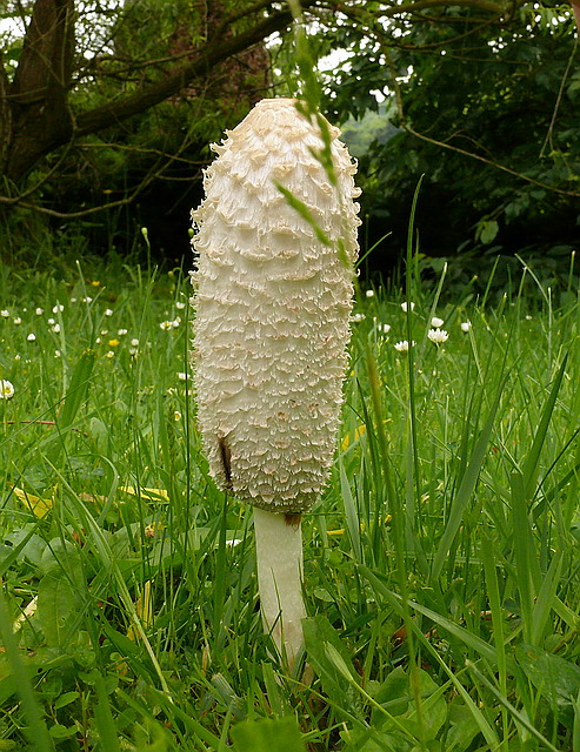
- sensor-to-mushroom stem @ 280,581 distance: 43 centimeters
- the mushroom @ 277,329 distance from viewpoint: 38 centimeters
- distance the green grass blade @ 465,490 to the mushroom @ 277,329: 9 centimeters
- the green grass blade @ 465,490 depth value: 40 centimeters
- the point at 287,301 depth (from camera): 38 centimeters
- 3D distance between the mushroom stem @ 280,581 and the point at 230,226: 14 centimeters
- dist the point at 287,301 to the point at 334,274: 2 centimeters
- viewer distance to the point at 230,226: 38 centimeters
